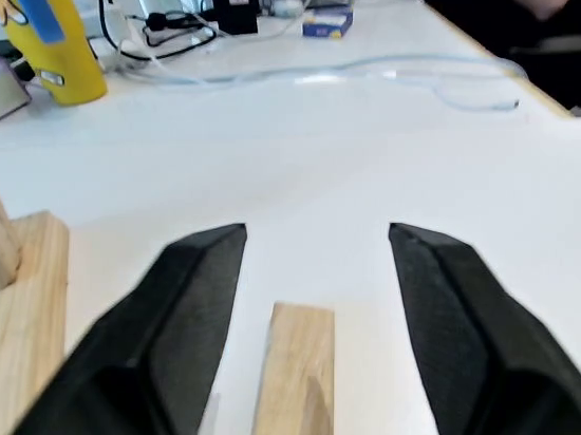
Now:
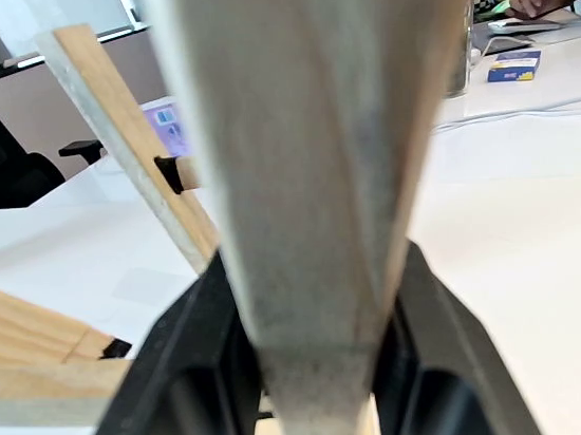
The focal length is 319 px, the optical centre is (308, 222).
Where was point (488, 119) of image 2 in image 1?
[290, 75]
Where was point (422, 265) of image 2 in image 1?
on the gripper
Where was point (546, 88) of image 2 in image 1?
[353, 47]
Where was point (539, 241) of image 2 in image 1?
[290, 199]
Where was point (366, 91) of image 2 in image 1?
out of view
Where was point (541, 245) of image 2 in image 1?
[290, 203]
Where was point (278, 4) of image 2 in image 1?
out of view
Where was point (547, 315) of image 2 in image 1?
[271, 275]
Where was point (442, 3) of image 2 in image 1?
moved
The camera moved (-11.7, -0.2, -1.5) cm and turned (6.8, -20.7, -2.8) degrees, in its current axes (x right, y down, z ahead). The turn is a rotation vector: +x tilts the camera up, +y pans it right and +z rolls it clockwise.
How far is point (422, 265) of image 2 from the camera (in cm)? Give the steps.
Match in image 1: it moves with the camera, so can't triangulate
Depth ≈ 7.1 cm
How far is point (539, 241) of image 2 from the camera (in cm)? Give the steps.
Match in image 1: (290, 199)
Lens distortion: small
Corrected for the turn = (290, 199) rotated by (-6.8, 20.7, 2.8) degrees = (409, 239)
Shift in x = 409 - 539 = -130 px
Pixels from centre = 409 - 308 = 101 px
Depth = (focal length · move right - pixels from centre · move ahead) / shift = (319 · (-11.7) - 101 · (-1.5)) / (-130) = (-3732.3 - (-151.5)) / (-130) = -3580.8 / (-130) = 27.5 cm
